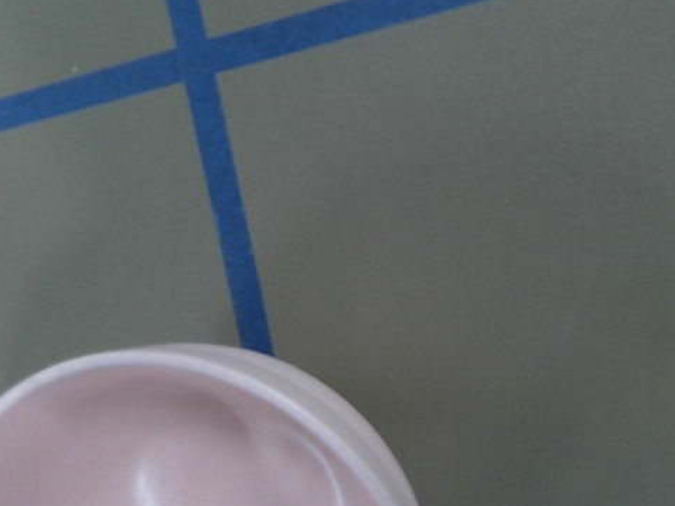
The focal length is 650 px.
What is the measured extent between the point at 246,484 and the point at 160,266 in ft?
0.232

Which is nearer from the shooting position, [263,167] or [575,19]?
[575,19]

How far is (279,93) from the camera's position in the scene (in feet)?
0.617

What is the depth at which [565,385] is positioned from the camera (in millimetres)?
178

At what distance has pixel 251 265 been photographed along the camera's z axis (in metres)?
0.197

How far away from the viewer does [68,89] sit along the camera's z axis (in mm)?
205

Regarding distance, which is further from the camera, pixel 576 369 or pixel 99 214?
pixel 99 214

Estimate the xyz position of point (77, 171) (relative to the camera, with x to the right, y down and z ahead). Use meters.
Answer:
(-0.081, -0.025, 0.208)

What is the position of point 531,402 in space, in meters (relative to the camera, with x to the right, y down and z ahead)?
(0.054, 0.042, 0.181)

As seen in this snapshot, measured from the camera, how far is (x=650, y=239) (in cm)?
16.7

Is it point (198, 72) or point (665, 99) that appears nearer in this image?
point (665, 99)

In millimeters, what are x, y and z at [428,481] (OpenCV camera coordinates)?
(27, 67, 192)

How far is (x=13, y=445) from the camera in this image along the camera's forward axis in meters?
0.173

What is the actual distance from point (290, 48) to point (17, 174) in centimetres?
9.9

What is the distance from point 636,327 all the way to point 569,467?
44mm

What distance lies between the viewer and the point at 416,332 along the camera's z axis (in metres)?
0.187

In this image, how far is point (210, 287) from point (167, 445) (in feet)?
0.157

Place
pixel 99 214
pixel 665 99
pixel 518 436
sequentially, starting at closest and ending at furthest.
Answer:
pixel 665 99
pixel 518 436
pixel 99 214

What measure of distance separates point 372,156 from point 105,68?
87mm

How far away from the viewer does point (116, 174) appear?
0.204m

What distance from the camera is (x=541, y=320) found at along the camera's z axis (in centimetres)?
17.7

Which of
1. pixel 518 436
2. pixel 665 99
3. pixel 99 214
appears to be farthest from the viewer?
pixel 99 214

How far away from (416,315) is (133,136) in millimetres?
101
